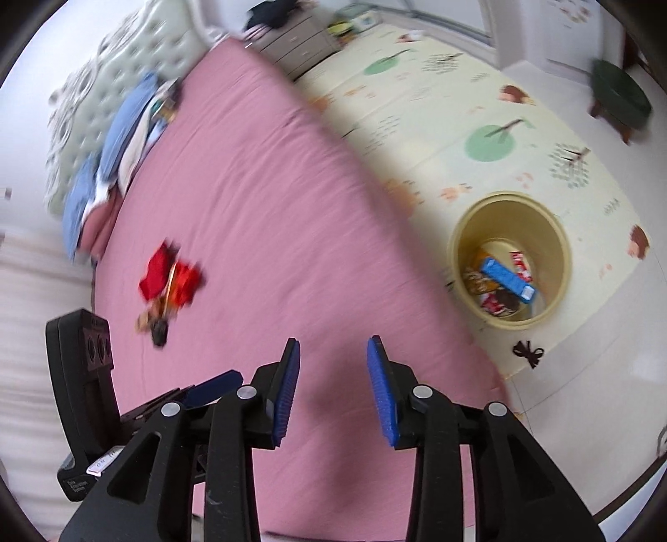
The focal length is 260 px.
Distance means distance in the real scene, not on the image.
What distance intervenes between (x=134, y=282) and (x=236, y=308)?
653 millimetres

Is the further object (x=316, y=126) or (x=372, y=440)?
(x=316, y=126)

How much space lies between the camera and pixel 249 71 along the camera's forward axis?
0.601 metres

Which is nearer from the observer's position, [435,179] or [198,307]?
[198,307]

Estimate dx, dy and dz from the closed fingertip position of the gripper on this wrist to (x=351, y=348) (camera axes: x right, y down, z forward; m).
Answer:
(0.022, 0.043, 0.162)

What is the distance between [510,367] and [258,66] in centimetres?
123.9

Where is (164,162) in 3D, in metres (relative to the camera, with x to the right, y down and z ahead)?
(-0.664, -0.466, 0.779)

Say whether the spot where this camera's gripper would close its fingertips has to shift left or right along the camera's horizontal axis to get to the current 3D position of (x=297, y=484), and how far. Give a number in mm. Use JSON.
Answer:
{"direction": "left", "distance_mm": 51}

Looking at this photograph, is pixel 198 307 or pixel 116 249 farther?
pixel 116 249

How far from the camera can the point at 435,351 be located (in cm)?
24.9

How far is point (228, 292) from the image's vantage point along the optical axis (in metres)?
0.416

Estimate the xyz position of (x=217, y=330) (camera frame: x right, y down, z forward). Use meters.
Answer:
(-0.202, 0.089, 0.416)

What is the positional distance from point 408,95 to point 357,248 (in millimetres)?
991

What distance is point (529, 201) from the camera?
406 mm

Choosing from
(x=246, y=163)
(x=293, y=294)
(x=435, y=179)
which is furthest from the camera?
(x=435, y=179)

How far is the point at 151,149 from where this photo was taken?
39.86 inches

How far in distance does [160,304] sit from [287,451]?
444mm

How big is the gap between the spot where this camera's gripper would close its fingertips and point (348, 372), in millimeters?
175

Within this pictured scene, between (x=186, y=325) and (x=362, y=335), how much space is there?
394mm

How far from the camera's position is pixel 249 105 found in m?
0.520

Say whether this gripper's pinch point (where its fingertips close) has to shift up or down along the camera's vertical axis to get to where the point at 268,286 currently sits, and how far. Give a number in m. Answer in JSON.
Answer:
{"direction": "up", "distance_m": 0.027}

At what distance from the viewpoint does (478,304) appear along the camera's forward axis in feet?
2.108

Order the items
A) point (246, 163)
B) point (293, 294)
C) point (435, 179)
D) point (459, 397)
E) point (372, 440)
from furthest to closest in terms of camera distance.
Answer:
point (435, 179) > point (246, 163) > point (293, 294) > point (372, 440) > point (459, 397)

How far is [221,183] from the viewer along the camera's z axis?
1.602 ft

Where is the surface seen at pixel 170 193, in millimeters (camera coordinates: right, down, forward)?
(-508, -271, 654)

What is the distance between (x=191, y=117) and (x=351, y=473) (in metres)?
1.159

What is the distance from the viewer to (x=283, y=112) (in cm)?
44.9
